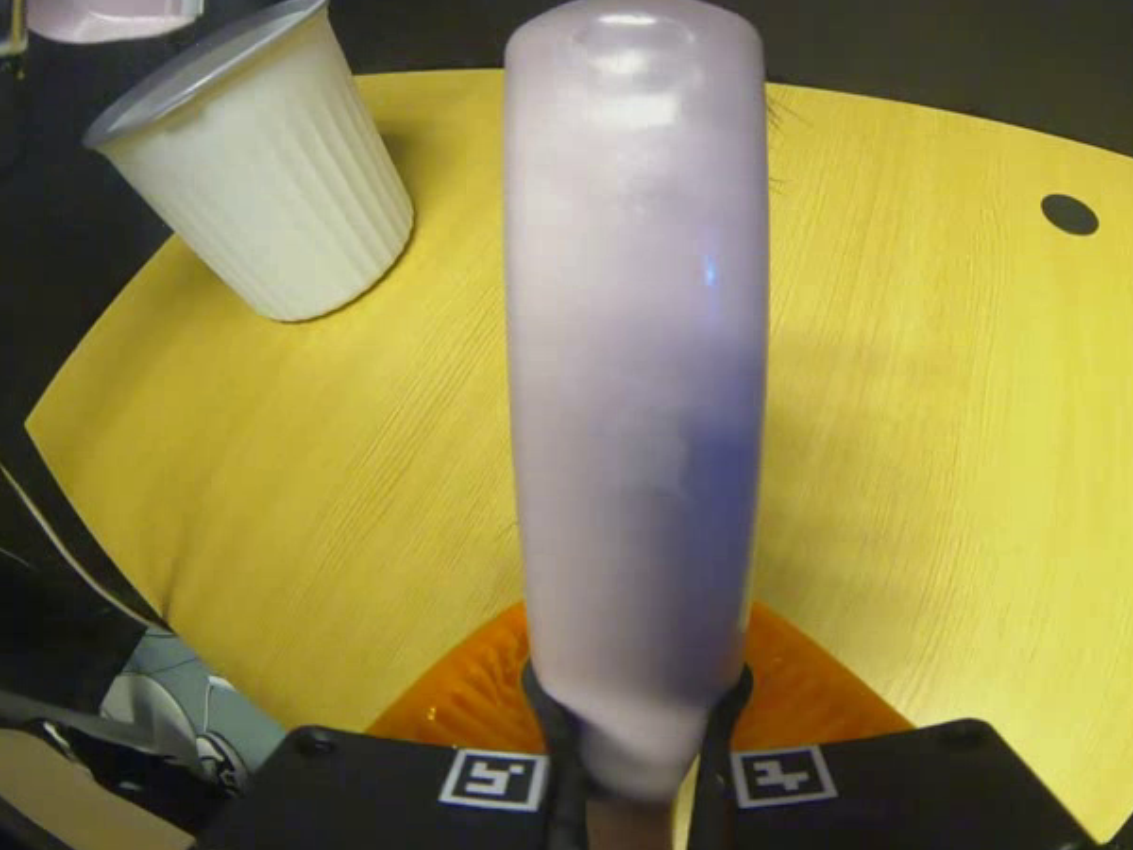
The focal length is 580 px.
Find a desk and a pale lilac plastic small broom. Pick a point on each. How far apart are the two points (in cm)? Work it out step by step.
Desk: at (975, 461), depth ~ 22.0 cm
Pale lilac plastic small broom: at (637, 369), depth ~ 7.8 cm
Difference across the image ~ 16.6 cm
Depth difference = 22.0 - 7.8 = 14.2 cm
Straight-line distance = sqrt(difference across the image**2 + depth difference**2) = sqrt(16.6**2 + 14.2**2) = 21.8 cm
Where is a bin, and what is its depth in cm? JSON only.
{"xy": [259, 159], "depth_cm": 24.3}
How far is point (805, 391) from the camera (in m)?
0.256
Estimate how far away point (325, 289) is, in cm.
33.2
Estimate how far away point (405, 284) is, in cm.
34.7
